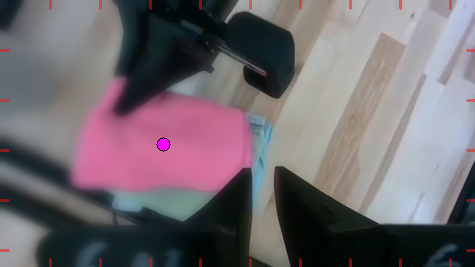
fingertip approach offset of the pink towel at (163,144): 7.9 centimeters
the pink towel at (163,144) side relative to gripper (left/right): Left
